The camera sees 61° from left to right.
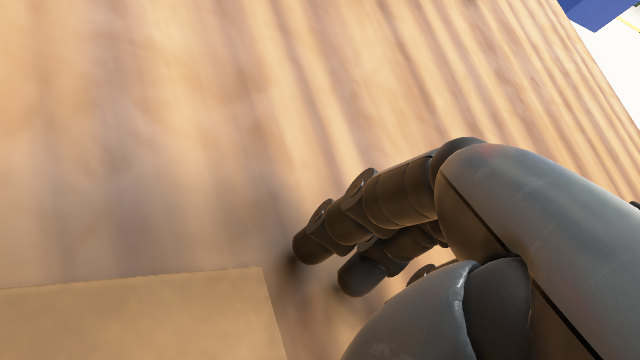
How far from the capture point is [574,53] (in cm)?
65.5

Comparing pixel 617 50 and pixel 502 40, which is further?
pixel 617 50

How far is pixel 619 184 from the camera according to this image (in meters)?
0.51

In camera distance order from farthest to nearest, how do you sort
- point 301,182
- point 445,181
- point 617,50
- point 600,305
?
point 617,50 → point 301,182 → point 445,181 → point 600,305

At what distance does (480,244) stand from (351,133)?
0.620 ft

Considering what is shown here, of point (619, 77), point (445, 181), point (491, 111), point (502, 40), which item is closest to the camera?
point (445, 181)

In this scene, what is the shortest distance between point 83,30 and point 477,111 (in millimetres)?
277

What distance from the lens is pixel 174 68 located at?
22.8 centimetres

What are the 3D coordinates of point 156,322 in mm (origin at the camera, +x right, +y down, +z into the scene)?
(-49, 43, 164)

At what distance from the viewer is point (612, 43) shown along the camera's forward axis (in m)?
4.93

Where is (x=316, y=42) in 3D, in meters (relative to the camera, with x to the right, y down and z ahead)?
(-0.002, -0.078, 0.307)

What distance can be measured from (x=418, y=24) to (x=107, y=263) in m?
0.31

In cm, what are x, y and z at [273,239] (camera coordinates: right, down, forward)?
(-1.8, 2.3, 21.4)

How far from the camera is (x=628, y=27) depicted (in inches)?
233.49

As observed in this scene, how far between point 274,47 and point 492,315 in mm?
223

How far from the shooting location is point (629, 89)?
4.41m

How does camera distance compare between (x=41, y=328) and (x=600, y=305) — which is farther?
(x=41, y=328)

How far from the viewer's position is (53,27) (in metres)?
0.20

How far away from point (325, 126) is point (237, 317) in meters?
0.12

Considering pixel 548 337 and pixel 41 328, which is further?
pixel 41 328

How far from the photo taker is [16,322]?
0.463 ft

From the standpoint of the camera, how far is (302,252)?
0.668 feet

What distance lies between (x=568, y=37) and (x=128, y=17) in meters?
0.61
